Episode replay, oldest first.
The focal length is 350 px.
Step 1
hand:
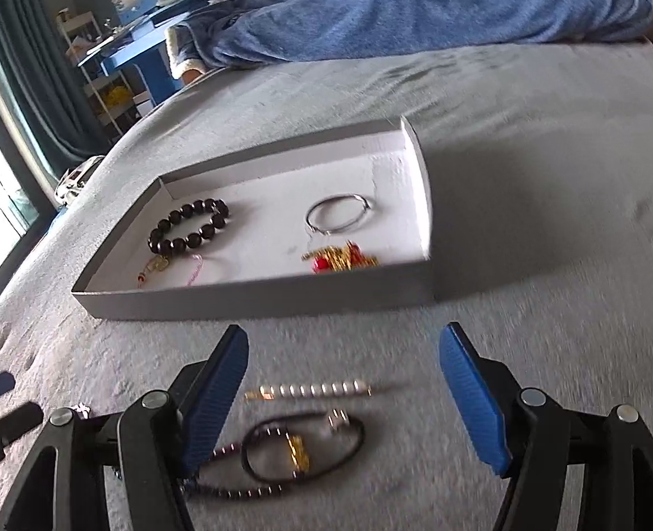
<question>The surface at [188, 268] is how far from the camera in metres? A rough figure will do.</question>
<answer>Somewhere near 0.28 m.</answer>
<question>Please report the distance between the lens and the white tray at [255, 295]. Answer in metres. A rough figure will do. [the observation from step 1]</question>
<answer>0.20 m, roughly.</answer>
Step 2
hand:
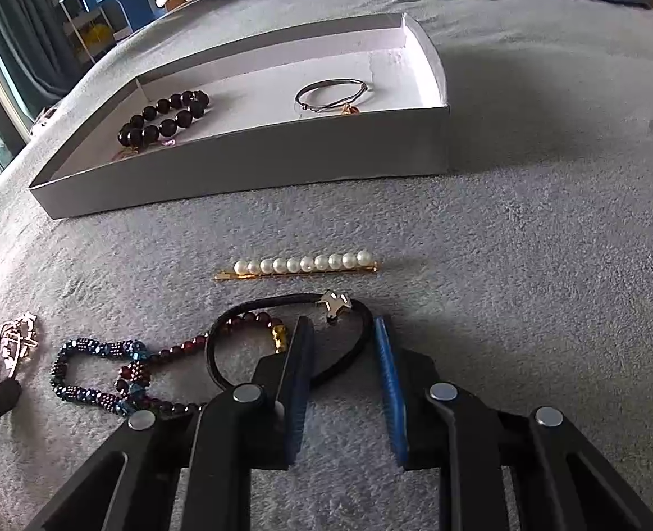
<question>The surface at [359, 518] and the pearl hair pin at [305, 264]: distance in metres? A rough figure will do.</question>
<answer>The distance is about 0.09 m.</answer>
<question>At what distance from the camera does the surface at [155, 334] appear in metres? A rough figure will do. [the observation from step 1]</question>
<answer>It's roughly 0.24 m from the lens.</answer>
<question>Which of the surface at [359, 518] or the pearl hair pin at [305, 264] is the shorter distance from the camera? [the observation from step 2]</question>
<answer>That would be the surface at [359, 518].</answer>
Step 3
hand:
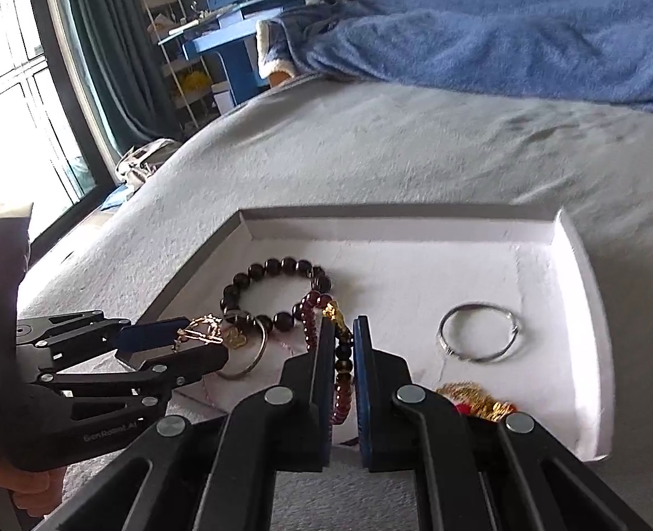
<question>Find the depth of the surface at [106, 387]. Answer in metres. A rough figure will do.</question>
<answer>0.13 m or so.</answer>
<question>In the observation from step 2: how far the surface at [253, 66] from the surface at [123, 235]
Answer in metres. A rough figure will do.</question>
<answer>About 0.21 m, straight-line.</answer>
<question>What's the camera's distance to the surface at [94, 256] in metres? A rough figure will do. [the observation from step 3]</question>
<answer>It's about 0.39 m away.</answer>
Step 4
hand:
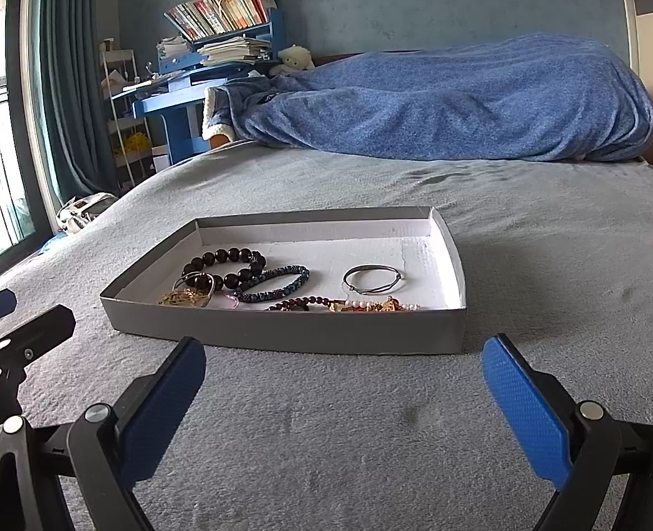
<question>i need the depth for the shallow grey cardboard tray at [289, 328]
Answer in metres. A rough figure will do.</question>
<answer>Around 0.22 m.</answer>
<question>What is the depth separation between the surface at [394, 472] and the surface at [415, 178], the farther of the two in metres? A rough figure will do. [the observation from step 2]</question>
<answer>Close to 0.07 m.</answer>
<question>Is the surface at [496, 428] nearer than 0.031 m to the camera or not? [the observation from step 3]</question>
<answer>No.</answer>
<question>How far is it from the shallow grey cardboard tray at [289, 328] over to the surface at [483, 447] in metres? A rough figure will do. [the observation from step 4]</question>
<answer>Somewhere around 0.14 m.</answer>
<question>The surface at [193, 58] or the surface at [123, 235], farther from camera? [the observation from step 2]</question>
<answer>The surface at [193, 58], by depth.</answer>
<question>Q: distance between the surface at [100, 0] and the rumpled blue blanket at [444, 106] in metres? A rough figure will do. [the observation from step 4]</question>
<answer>approx 2.34 m</answer>
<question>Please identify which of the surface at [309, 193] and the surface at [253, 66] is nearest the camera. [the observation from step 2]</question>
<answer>I'd say the surface at [309, 193].</answer>
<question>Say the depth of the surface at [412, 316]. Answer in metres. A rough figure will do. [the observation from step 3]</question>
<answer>Looks like 0.22 m.</answer>
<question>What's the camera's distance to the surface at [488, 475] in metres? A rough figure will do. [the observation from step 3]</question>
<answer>0.06 m or so.</answer>
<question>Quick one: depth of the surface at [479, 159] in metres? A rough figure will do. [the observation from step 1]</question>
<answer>Looks like 0.28 m.</answer>
